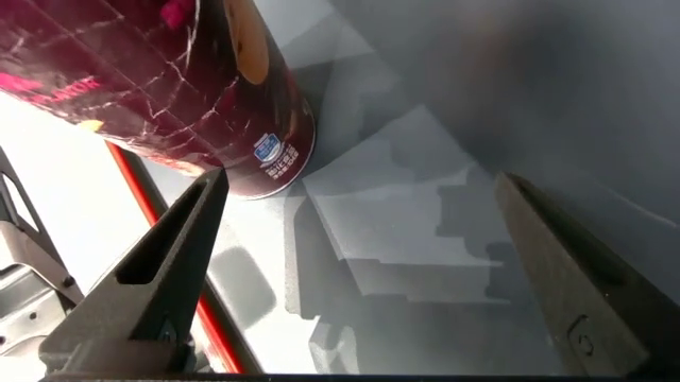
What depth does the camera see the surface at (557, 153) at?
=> 6.6 in.
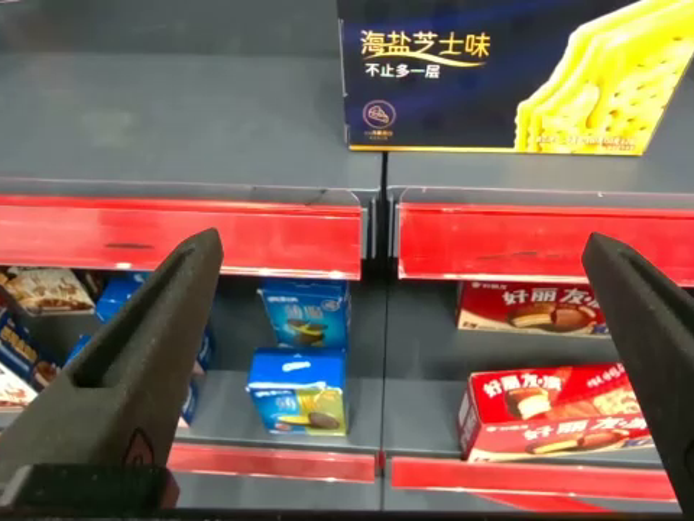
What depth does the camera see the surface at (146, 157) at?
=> 10.7 in.
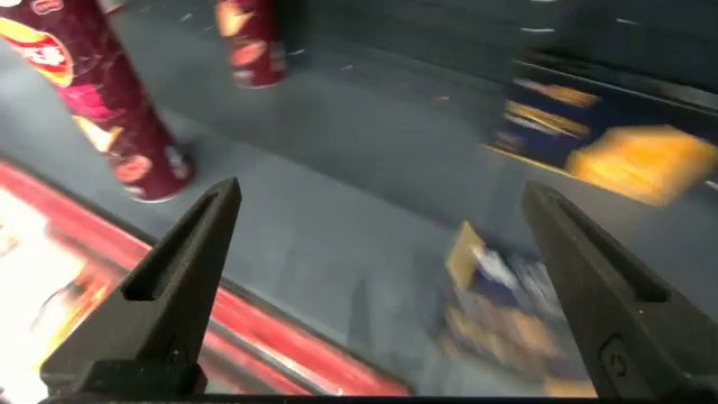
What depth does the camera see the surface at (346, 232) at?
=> 13.1 in.
